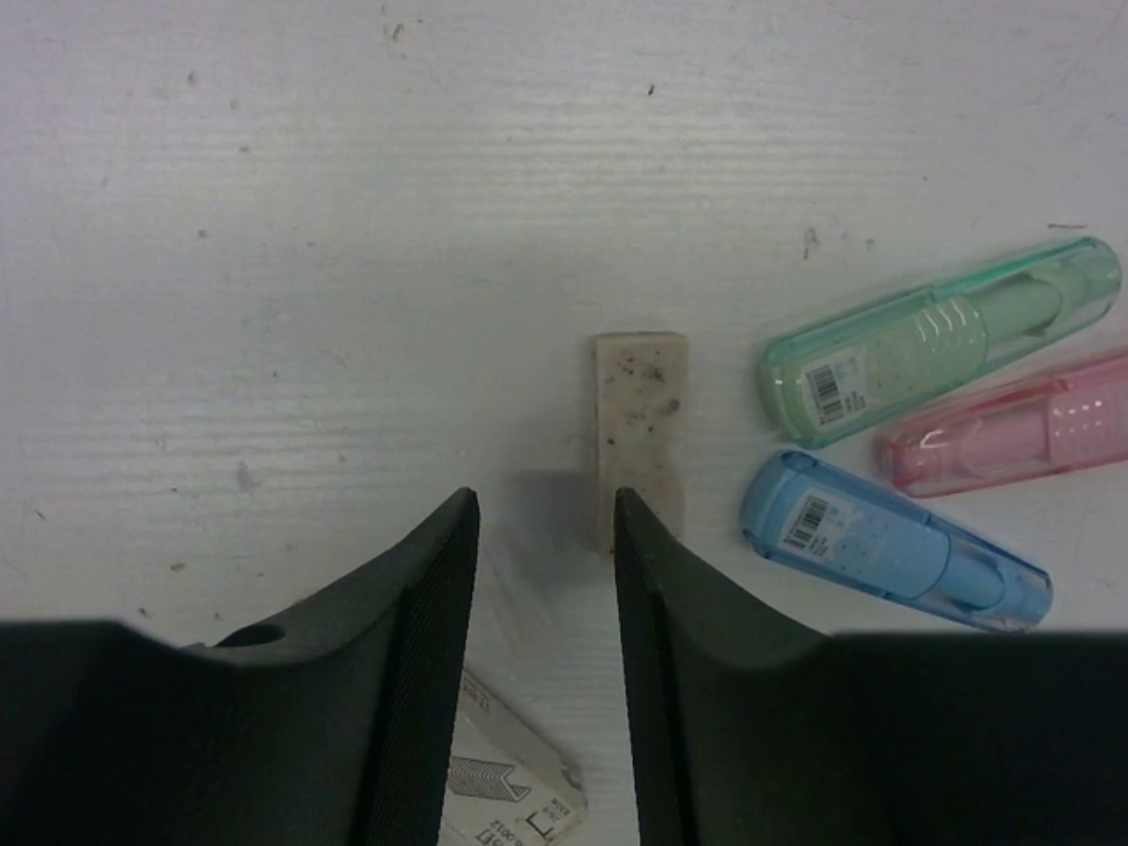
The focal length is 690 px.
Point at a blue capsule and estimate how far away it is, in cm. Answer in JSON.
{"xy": [890, 561], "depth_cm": 16.5}
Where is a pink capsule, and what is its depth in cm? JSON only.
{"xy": [1023, 423], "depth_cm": 16.1}
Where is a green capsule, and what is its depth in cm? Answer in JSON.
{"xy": [943, 335], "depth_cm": 15.2}
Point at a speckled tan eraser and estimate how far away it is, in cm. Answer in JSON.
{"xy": [640, 423], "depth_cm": 15.6}
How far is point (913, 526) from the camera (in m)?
0.16
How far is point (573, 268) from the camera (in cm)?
15.7
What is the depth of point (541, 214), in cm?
15.3
